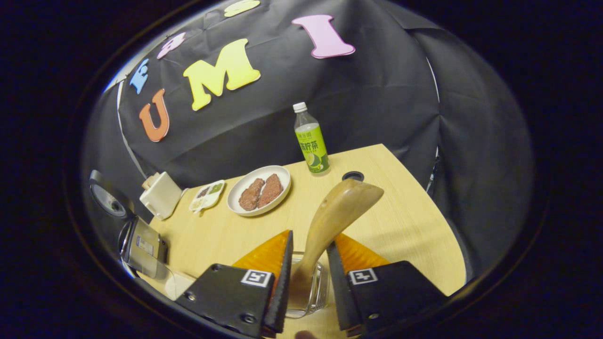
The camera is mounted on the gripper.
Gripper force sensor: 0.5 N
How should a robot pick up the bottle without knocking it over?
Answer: Grip it gently around the middle, keeping it upright
Which is closer to the camera if you compare point (422, 120) and the wooden spoon near (330, 226)? Tell me briefly.
Answer: The wooden spoon near (330, 226).
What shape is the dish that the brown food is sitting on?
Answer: Round
Depth of point (401, 112) minus depth of the round white plate near (259, 189)? Roughly is fine. Tell me briefly.
Answer: It's 0.07 m farther away.
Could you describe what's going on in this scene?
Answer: A two-jawed gripper with orange pads is holding a wooden utensil over a light wooden table. On the table are a plate of brown, meat-like pieces, a bottle with a green label and a few other items. Behind it hangs dark fabric decorated with large colourful letters.
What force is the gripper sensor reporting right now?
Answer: The gripper force sensor is reporting 0.5 N.
